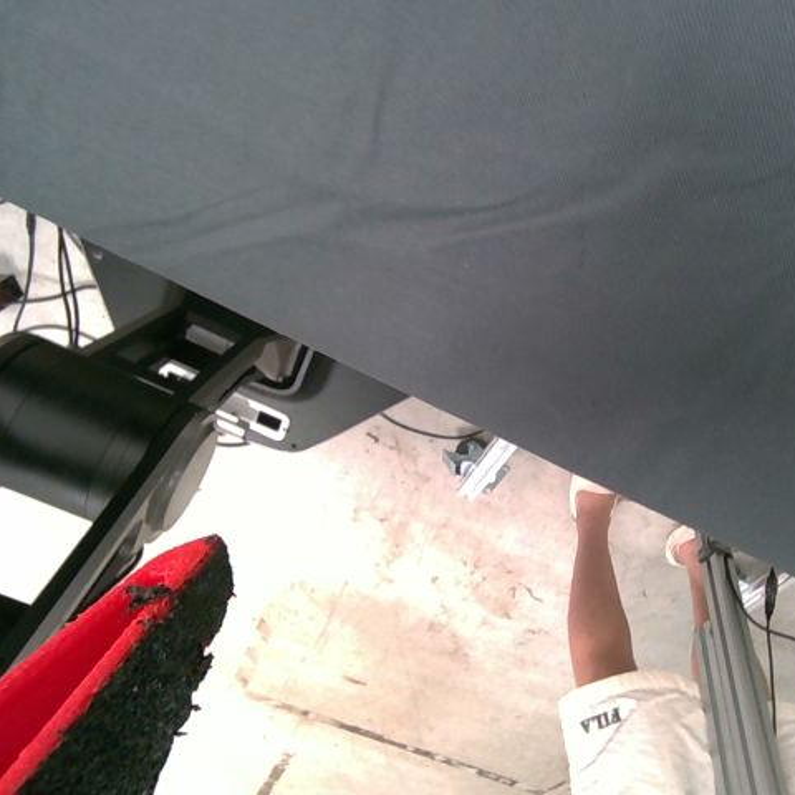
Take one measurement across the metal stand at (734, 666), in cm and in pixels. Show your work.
True size ≈ 8.7 cm
Edge pixels: (700, 673), (759, 662)
Size in pixels = √((759 - 700)² + (673 - 662)²) = 60 px
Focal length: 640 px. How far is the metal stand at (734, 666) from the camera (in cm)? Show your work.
Distance = focal length · true size / size in pixels = 640 · 8.7 / 60 = 92.8 cm
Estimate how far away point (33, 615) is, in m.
0.401
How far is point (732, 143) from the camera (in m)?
0.196
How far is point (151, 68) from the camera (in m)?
0.202
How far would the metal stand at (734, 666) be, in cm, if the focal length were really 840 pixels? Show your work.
Distance = focal length · true size / size in pixels = 840 · 8.7 / 60 = 121.8 cm
